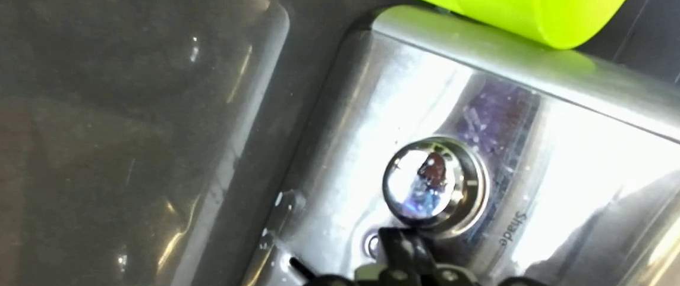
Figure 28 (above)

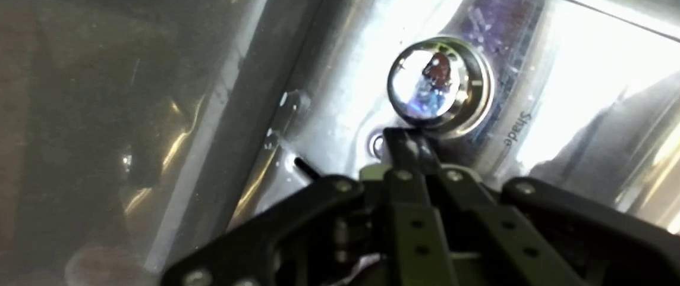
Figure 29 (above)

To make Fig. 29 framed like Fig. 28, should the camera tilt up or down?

up

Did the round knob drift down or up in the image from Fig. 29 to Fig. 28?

down

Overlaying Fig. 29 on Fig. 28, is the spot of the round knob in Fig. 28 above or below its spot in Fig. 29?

below

